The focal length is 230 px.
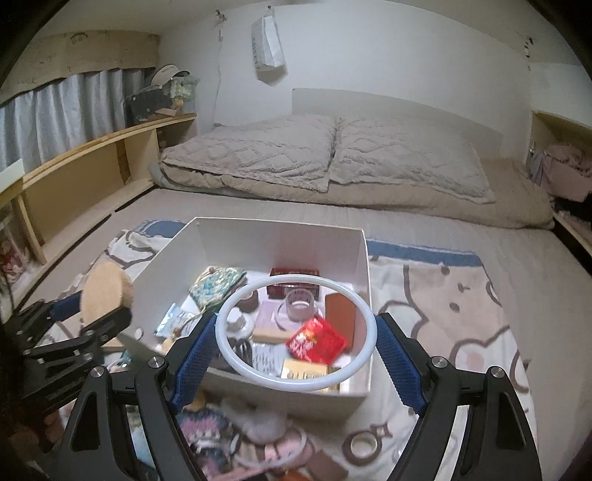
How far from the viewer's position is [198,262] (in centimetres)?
41.7

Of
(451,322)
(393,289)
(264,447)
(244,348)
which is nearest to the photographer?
(264,447)

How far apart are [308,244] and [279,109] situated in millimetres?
906

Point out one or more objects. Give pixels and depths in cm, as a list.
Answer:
- box [259, 240]: 39.6 cm
- blanket [444, 296]: 36.3 cm

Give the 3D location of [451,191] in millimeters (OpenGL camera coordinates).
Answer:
(550, 226, -664)

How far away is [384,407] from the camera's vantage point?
0.728 feet

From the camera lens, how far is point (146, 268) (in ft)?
0.909

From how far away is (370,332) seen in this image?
105mm

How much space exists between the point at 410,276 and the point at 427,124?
0.860 m

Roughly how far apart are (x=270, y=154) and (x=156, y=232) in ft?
1.555

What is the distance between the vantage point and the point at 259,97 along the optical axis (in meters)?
0.929

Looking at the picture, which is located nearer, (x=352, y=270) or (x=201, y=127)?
(x=352, y=270)

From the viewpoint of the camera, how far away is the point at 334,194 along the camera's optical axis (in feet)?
2.392

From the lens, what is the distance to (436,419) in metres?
0.042

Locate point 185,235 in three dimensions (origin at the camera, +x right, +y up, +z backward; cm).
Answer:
(-19.8, 3.3, -36.7)

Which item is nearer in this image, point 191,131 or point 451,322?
point 451,322

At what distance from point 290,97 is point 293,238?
899mm

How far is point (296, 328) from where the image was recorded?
0.329 metres
